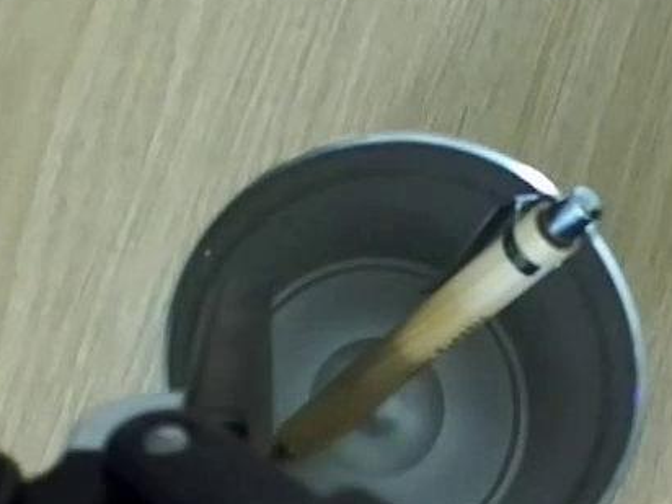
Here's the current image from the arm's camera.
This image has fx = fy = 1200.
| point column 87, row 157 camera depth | 33.5 centimeters |
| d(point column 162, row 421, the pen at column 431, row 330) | 10.6 centimeters |
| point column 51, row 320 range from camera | 32.6 centimeters |
